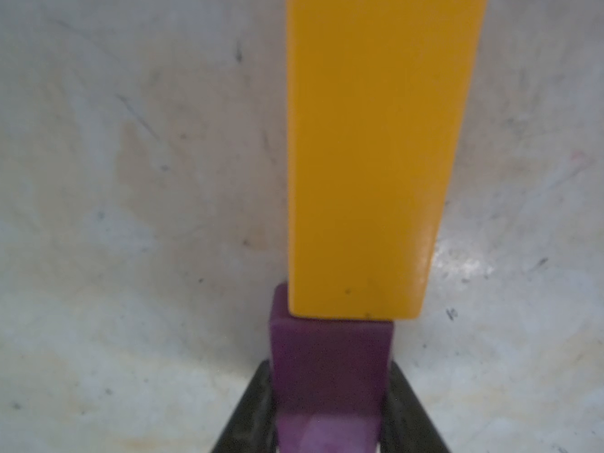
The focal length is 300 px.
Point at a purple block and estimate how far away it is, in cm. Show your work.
Position in the image: (331, 357)
Edge pixels: (272, 367), (387, 380)
Size in pixels = sqrt((387 - 272)^2 + (380 - 367)^2) = 116 px
Real size: about 2.7 cm
Depth = focal length * real size / size in pixels = 300 * 2.7 / 116 = 7.0 cm
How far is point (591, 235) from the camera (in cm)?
7.0
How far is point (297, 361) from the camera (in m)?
0.07
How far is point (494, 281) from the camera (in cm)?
7.6
